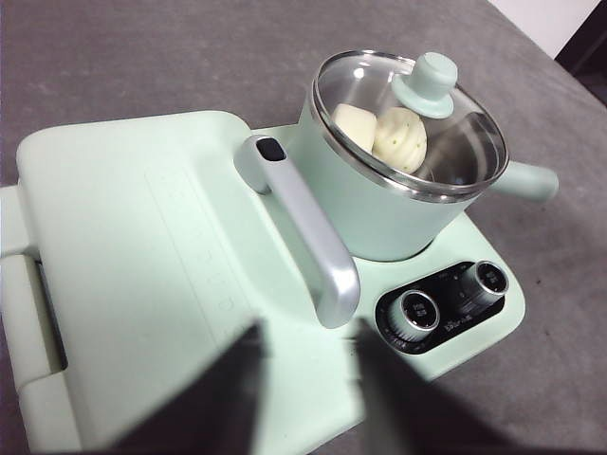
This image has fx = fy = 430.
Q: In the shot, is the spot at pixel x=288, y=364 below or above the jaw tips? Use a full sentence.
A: The spot at pixel x=288, y=364 appears below the jaw tips in the shot.
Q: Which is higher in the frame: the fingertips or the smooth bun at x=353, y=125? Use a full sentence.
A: In the frame, the smooth bun at x=353, y=125 appears higher than the fingertips.
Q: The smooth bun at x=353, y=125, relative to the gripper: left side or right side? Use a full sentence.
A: The lateral correction needed for the smooth bun at x=353, y=125 is to the right.
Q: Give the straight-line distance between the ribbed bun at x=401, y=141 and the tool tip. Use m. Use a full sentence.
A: The ribbed bun at x=401, y=141 lies roughly 0.240 meters from the fingertips.
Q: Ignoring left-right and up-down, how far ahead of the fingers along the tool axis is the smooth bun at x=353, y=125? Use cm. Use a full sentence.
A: In the pointing direction, the distance still to close between the jaws and the smooth bun at x=353, y=125 is 22.0 centimeters.
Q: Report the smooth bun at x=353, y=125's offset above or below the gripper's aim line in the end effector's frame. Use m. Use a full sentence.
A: The up/down offset of the smooth bun at x=353, y=125 from the tool axis, in the end effector's frame, is 0.030 meters up.
